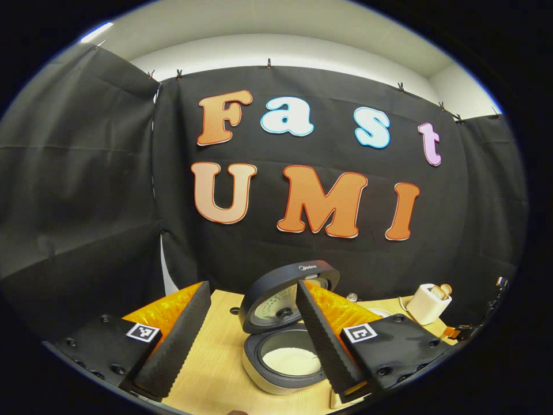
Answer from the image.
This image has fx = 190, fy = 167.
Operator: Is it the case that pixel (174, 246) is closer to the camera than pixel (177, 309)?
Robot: no
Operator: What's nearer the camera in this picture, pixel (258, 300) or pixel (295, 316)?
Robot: pixel (258, 300)
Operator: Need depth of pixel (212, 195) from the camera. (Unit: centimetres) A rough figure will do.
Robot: about 82 cm
